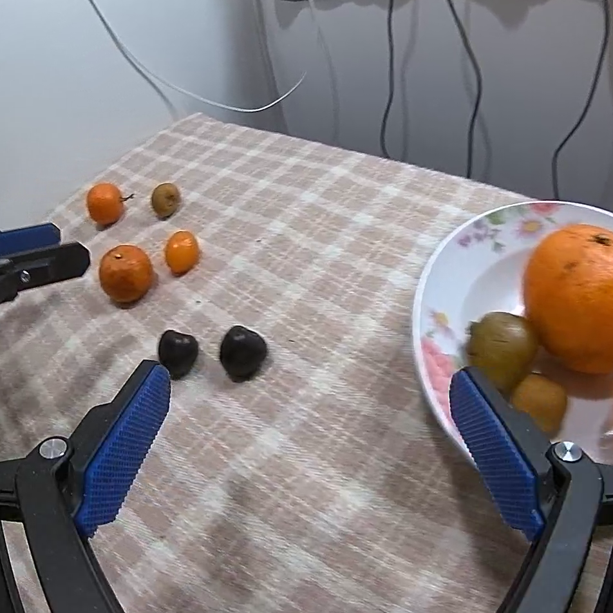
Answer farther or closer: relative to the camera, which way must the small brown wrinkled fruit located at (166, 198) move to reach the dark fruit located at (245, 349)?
closer
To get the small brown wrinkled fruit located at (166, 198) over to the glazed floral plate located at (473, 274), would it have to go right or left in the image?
right
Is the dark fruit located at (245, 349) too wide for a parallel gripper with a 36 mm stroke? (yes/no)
no
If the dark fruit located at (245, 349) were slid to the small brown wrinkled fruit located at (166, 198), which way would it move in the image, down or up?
up
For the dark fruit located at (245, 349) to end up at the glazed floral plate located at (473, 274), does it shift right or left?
right
